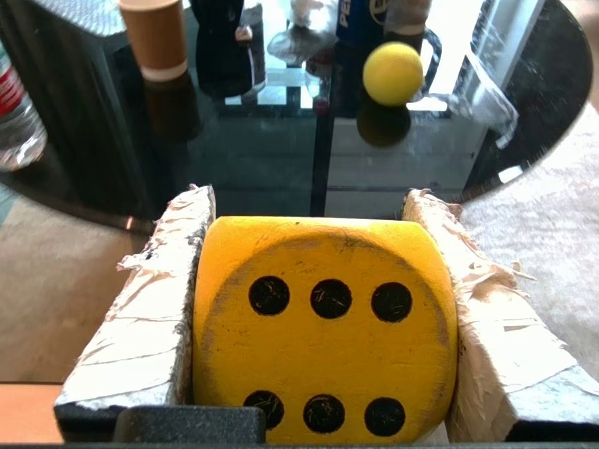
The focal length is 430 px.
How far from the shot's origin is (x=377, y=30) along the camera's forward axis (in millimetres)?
581

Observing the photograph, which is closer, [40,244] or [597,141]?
[40,244]

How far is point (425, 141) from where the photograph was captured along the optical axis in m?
0.47

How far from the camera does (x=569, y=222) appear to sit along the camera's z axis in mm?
985

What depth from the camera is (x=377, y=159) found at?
446 mm

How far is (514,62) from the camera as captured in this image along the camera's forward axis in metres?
0.58

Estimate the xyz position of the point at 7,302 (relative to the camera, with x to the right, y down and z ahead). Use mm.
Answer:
(-579, 156, 803)

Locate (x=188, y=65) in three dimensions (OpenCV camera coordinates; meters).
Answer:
(-0.147, -0.209, 0.554)

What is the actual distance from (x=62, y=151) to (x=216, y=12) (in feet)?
0.96

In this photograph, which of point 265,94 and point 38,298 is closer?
point 265,94

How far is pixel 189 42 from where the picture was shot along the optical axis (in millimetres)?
594

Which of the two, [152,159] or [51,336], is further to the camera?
[51,336]

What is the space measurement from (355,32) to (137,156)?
339mm

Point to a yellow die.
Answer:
[322, 332]

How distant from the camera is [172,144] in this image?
45.1cm

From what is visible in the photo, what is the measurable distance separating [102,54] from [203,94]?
17.5 centimetres

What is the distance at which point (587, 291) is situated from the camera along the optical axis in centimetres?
87.2

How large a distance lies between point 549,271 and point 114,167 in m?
0.86
